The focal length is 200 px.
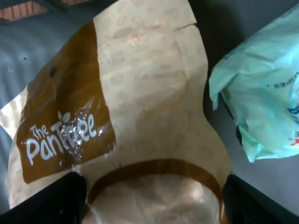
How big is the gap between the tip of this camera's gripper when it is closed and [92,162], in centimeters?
2.9

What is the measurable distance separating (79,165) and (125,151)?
2.3 centimetres

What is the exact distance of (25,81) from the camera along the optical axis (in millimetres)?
137

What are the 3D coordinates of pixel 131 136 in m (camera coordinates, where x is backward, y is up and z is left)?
(-0.081, -0.010, 0.007)

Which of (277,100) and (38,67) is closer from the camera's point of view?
(277,100)

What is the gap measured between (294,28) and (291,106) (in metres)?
0.030

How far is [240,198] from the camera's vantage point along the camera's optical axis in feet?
0.255

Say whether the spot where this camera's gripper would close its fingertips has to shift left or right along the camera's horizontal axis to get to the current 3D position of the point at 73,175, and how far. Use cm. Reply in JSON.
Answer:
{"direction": "left", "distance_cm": 3.4}

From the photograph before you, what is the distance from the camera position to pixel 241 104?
0.315 ft

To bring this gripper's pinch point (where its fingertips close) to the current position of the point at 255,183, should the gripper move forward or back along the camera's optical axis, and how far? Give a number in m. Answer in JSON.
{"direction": "forward", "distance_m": 0.038}

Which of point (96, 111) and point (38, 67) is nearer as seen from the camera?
point (96, 111)

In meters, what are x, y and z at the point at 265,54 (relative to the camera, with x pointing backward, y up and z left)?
(-0.071, 0.020, -0.041)

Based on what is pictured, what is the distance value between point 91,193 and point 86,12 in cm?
9.4

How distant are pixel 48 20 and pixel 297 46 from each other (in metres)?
0.119

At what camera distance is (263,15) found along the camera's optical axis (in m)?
0.115

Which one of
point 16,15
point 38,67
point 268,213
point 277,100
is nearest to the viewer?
point 268,213

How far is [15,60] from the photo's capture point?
0.437 ft

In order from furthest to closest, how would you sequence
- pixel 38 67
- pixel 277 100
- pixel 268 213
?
pixel 38 67
pixel 277 100
pixel 268 213

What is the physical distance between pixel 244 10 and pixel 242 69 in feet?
0.208

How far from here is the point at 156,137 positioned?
3.14 inches

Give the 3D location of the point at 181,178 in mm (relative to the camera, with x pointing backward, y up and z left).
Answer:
(-76, -25, -12)

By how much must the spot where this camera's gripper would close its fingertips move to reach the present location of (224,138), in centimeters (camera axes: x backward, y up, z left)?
(-3.2, 1.7, -4.7)

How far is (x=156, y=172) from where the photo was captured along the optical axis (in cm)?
7.7

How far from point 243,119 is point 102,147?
7.2 cm

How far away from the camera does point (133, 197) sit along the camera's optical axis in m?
0.075

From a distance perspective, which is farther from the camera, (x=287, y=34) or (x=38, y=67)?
(x=38, y=67)

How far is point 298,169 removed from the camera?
0.416 feet
